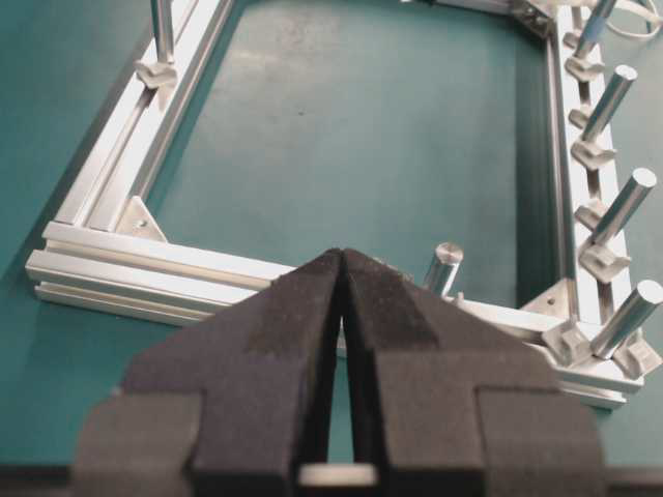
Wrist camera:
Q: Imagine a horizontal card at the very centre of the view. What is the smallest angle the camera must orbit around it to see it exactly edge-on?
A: 53 deg.
